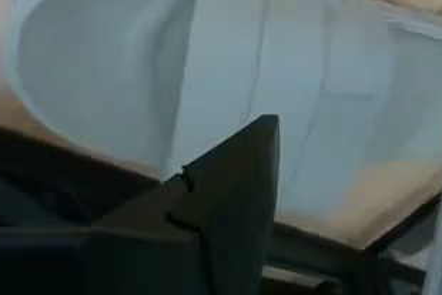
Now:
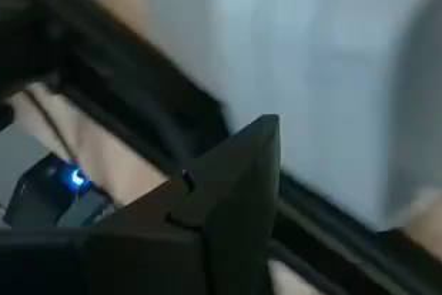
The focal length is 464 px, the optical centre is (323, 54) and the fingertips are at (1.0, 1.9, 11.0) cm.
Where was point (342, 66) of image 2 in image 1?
[344, 105]
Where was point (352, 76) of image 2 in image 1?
[352, 112]
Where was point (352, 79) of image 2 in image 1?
[352, 114]
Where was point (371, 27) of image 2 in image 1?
[364, 71]
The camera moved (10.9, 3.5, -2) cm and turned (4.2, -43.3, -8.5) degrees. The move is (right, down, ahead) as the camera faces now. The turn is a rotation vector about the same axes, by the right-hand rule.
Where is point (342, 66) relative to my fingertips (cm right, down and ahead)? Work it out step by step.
Same point in image 1: (344, 105)
Lens distortion: small
Corrected for the turn = (344, 105) rotated by (-4.2, 43.3, 8.5) degrees = (786, 210)
Parallax in x = 786 − 342 = 444 px
Pixels from centre = 786 − 323 = 463 px
Depth = (focal length × move right − pixels from centre × move ahead) / parallax = (464 × 10.9 − 463 × (-2)) / 444 = (5057.6 − (-926)) / 444 = 5983.6 / 444 = 13.5 cm
Right of the camera = (x − centre x) × depth / focal length = (342 − 323) × 13.5 / 464 = 0.6 cm
Down from the camera = (y − centre y) × depth / focal length = (66 − 54) × 13.5 / 464 = 0.3 cm
Offset = (right, down, depth) − fingertips = (0.6, 0.3, 13.5) − (1.0, 1.9, 11.0) = (-0.4, -1.6, 2.5) cm
Would the fingertips close on that exact spot? no
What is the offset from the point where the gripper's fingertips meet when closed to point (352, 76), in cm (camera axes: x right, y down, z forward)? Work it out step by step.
Same point in image 1: (352, 112)
Lens distortion: small
Corrected for the turn = (352, 112) rotated by (-4.2, 43.3, 8.5) degrees = (801, 224)
Parallax in x = 801 − 352 = 449 px
Pixels from centre = 801 − 323 = 478 px
Depth = (focal length × move right − pixels from centre × move ahead) / parallax = (464 × 10.9 − 478 × (-2)) / 449 = (5057.6 − (-956)) / 449 = 6013.6 / 449 = 13.4 cm
Right of the camera = (x − centre x) × depth / focal length = (352 − 323) × 13.4 / 464 = 0.8 cm
Down from the camera = (y − centre y) × depth / focal length = (76 − 54) × 13.4 / 464 = 0.6 cm
Offset = (right, down, depth) − fingertips = (0.8, 0.6, 13.4) − (1.0, 1.9, 11.0) = (-0.2, -1.3, 2.4) cm
Would the fingertips close on that exact spot? no
